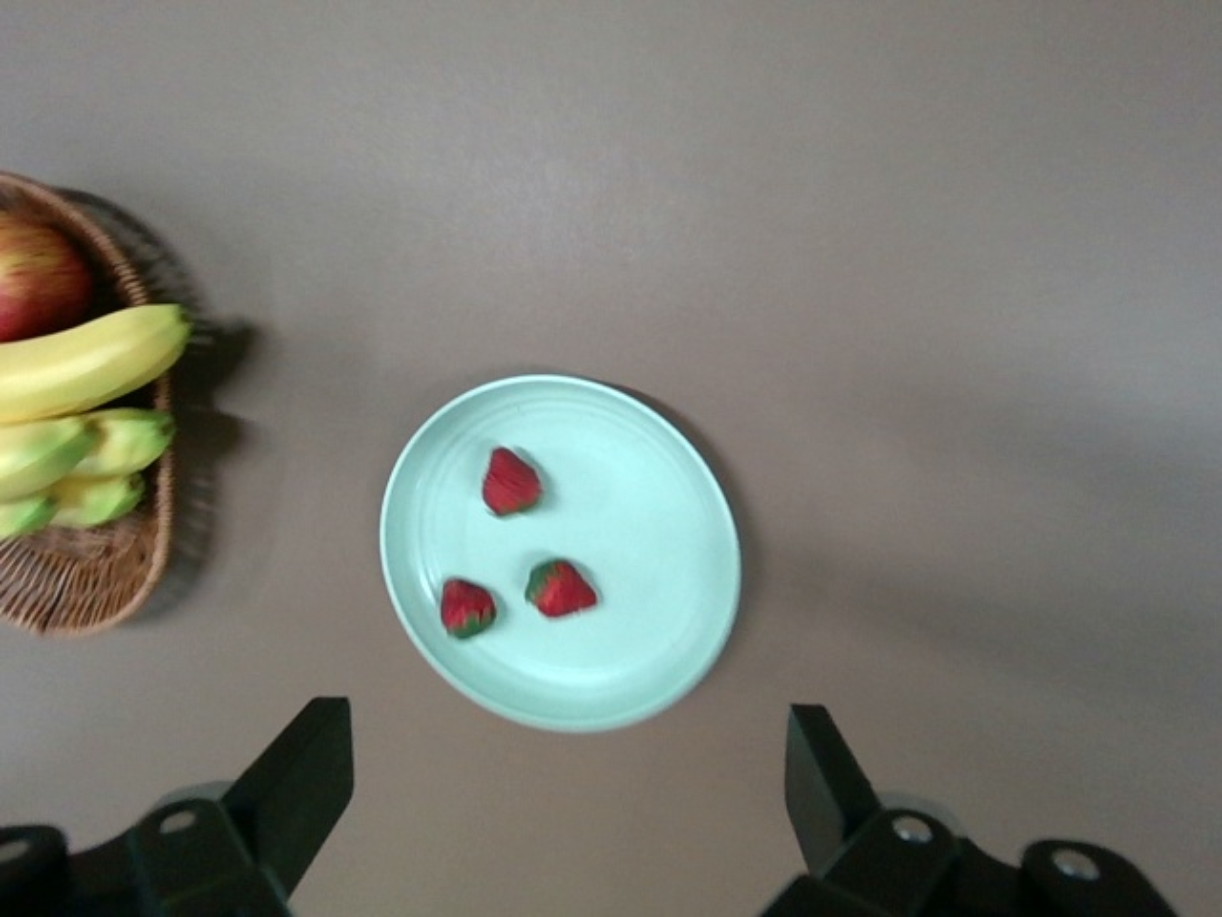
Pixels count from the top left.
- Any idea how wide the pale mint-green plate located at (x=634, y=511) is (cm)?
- 19.8 centimeters
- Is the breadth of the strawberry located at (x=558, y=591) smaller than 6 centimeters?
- yep
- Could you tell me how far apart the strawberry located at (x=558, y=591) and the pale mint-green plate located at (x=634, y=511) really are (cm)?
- 5.9 centimeters
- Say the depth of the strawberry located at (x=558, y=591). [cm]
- 39.8 centimeters
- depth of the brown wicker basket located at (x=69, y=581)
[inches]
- 19.0 inches
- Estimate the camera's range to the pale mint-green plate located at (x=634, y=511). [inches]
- 15.7 inches
